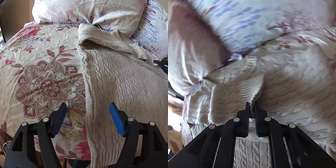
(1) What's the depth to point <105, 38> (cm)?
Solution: 22.1
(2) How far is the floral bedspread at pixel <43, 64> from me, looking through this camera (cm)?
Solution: 15.0
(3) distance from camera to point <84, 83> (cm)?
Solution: 13.7
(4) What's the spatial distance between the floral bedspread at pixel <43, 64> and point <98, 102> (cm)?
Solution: 13.3
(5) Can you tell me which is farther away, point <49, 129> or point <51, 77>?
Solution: point <51, 77>
